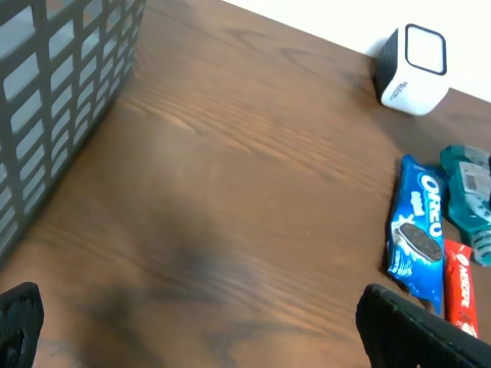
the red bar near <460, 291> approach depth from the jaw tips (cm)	18.2
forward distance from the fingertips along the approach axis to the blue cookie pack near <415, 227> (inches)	9.1
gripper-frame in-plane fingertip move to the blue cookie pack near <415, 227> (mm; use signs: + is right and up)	(238, -127)
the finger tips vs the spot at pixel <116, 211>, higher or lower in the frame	lower
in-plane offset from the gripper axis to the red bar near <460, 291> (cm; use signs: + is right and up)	(26.7, -17.2)
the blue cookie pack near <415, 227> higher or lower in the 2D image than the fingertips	higher
